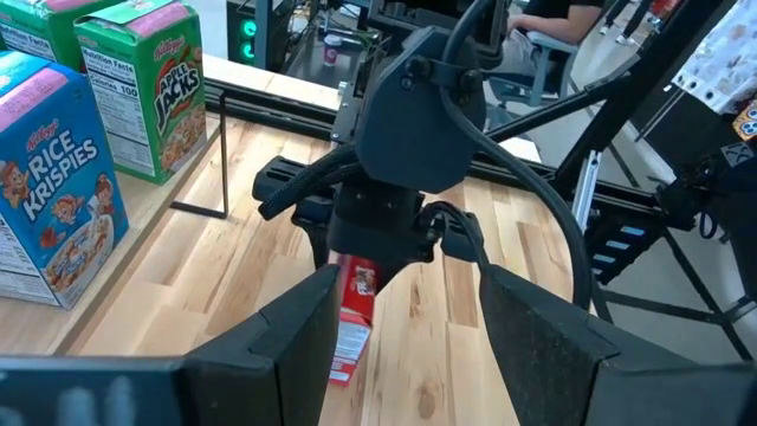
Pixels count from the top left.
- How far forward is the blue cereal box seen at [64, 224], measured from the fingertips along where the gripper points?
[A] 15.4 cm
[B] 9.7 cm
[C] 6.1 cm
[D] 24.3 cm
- [B] 9.7 cm
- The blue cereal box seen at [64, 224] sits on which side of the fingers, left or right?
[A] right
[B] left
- [B] left
